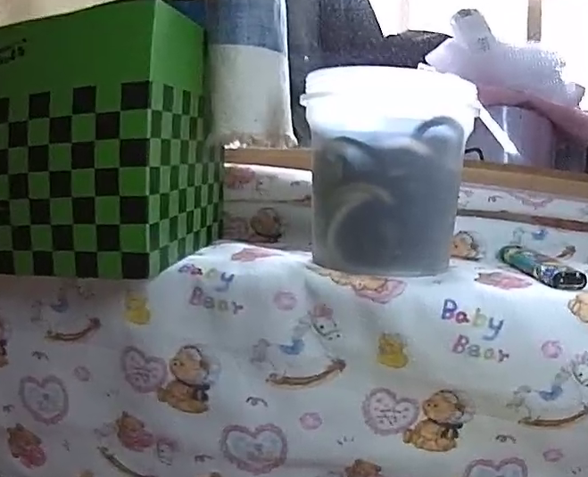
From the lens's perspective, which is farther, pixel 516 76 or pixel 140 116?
pixel 516 76

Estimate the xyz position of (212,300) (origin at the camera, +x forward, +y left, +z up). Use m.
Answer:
(0.266, 0.040, -0.030)

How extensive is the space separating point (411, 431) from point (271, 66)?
0.701ft

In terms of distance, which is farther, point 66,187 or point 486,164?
point 486,164

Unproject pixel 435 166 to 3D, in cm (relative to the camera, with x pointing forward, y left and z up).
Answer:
(26.3, -6.9, 3.7)

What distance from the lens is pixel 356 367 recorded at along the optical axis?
26.1cm

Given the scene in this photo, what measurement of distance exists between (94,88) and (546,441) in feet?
0.93

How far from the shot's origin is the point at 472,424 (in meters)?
0.25

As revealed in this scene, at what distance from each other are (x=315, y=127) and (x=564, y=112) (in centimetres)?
26.9

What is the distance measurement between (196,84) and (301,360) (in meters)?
0.16

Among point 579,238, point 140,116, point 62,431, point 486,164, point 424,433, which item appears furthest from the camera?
point 486,164

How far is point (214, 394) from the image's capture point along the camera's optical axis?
0.886 feet

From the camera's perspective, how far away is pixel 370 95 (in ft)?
0.85

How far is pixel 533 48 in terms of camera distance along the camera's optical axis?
415mm

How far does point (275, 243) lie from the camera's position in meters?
0.35

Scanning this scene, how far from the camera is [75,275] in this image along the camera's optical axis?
254mm

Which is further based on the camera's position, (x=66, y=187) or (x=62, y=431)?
(x=62, y=431)

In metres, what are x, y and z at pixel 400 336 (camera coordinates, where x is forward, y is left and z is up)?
(0.251, -0.050, -0.046)

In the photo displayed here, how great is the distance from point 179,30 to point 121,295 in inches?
5.39

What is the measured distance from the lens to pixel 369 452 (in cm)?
26.3

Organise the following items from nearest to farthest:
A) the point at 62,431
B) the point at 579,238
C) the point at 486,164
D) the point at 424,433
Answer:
the point at 424,433
the point at 62,431
the point at 579,238
the point at 486,164

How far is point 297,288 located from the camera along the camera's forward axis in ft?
0.85

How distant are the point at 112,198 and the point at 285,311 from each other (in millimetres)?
99
